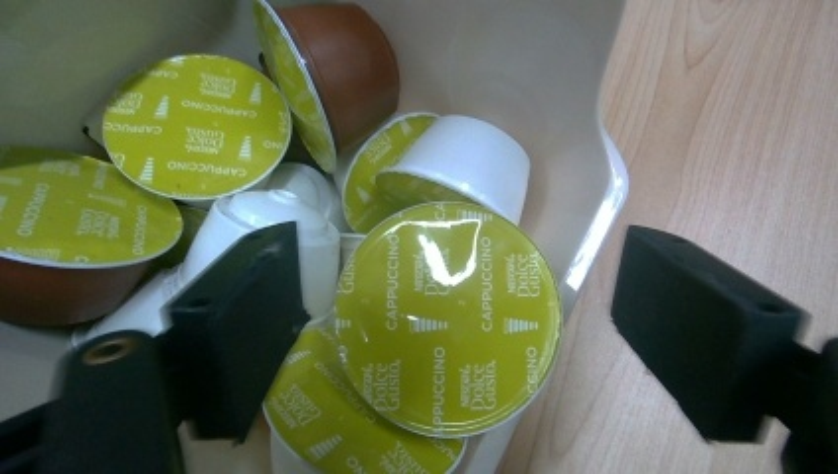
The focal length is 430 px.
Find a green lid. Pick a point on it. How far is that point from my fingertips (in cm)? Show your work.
Where the fingertips would meet: pixel (455, 265), depth ≈ 11.4 cm
Green lid: pixel (449, 309), depth ≈ 8.7 cm
Forward = object depth − fingertip depth = 8.7 − 11.4 = -2.7 cm
Right of the fingertips ≈ -0.3 cm
Down from the fingertips ≈ 0.7 cm
Distance = √(forward² + right² + down²) = √((-2.7)² + (-0.3)² + 0.7²) = 2.8 cm
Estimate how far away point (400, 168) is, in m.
0.129
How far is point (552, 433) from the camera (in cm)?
15.3
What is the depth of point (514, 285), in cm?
8.8
